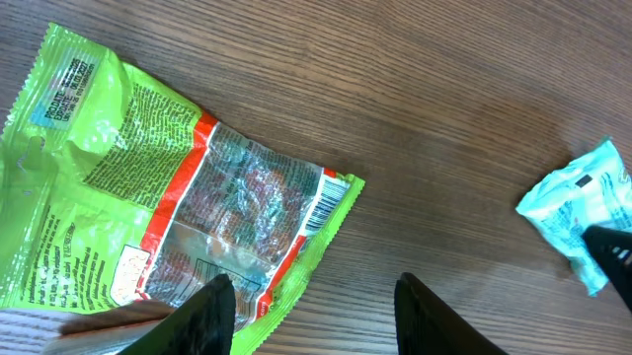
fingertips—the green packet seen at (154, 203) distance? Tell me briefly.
That's about 4.2 inches.
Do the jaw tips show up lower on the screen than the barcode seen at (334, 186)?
Yes.
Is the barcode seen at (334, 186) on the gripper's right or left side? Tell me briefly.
The answer is right.
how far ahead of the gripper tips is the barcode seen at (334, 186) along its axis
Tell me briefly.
Roughly 3.8 inches.
